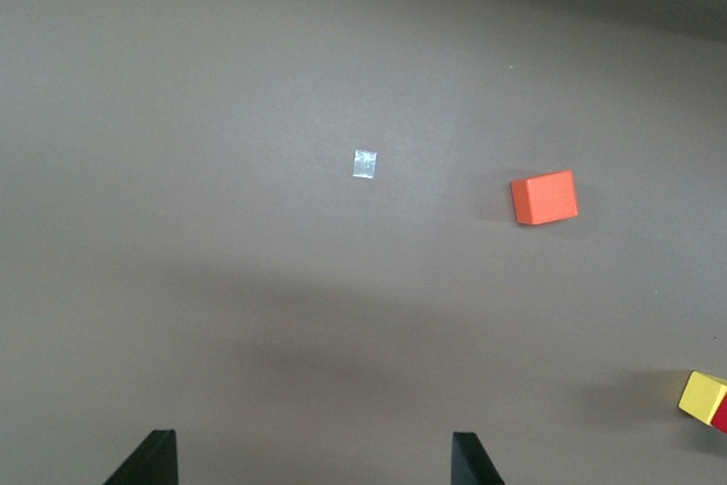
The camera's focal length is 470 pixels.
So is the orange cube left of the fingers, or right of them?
Right
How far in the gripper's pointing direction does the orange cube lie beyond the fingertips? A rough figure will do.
About 337 mm
